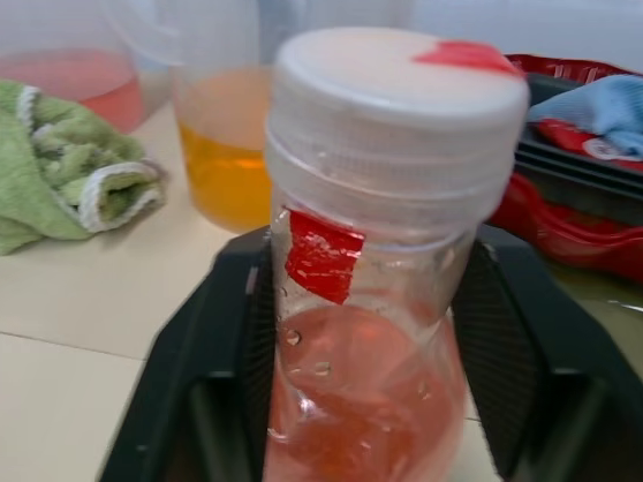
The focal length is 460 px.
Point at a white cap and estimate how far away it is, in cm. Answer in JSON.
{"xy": [393, 125], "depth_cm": 5.6}
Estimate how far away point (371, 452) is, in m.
0.09
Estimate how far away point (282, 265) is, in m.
0.07
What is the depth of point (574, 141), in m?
0.25
